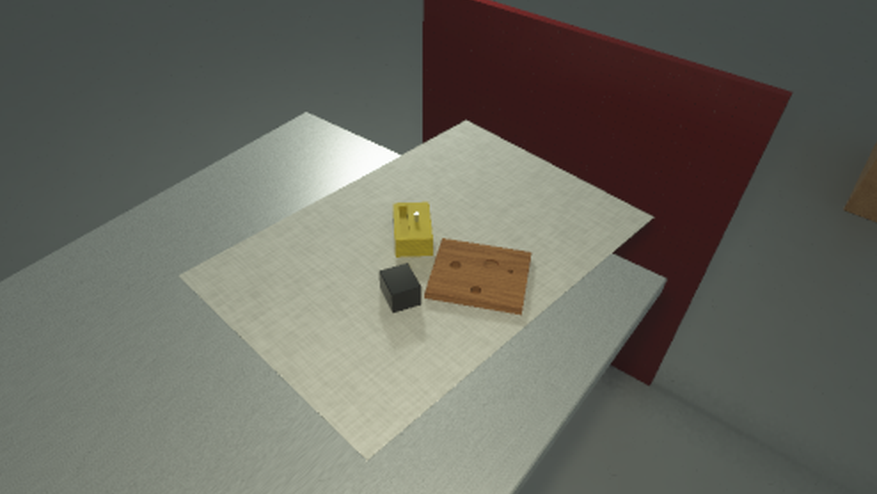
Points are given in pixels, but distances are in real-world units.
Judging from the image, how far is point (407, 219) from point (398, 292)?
15.7 centimeters.
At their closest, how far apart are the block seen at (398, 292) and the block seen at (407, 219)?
4.7 centimeters.
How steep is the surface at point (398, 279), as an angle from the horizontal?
0 deg.
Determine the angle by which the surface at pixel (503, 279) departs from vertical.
89 deg.
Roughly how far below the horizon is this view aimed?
42 deg.
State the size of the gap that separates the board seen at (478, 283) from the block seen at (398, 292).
0.8 centimeters.
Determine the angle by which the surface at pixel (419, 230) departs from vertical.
87 deg.
